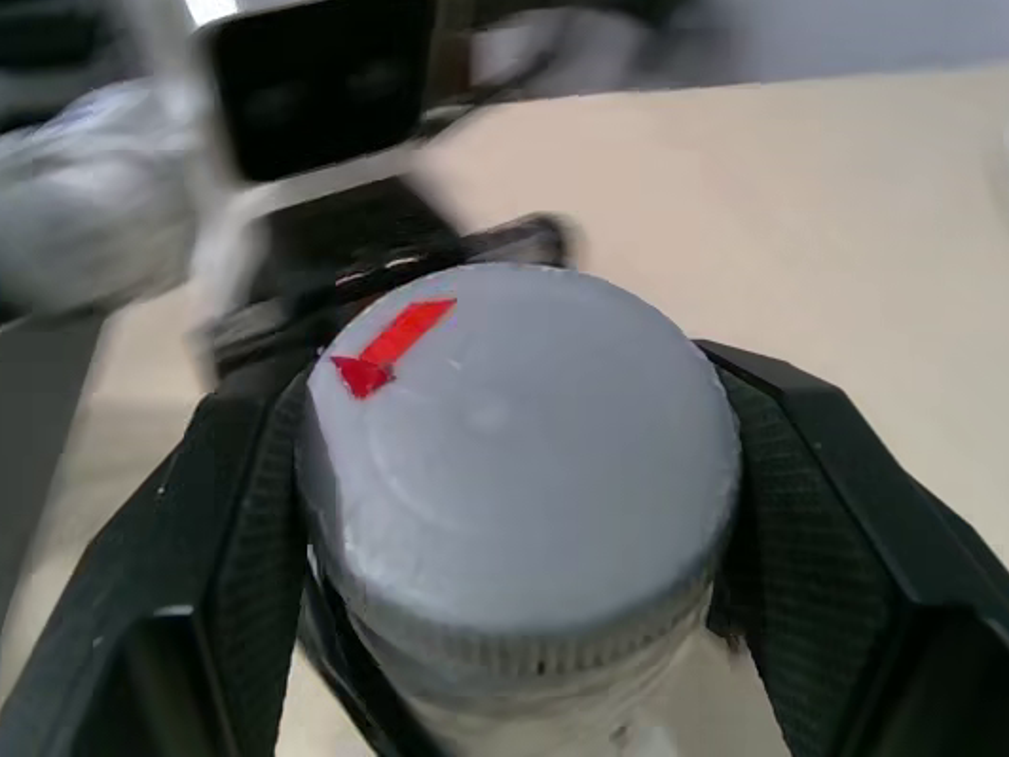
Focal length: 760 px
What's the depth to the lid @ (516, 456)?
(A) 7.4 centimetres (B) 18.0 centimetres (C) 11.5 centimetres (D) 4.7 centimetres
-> (A)
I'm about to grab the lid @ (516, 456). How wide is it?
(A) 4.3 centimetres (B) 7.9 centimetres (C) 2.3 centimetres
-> (A)
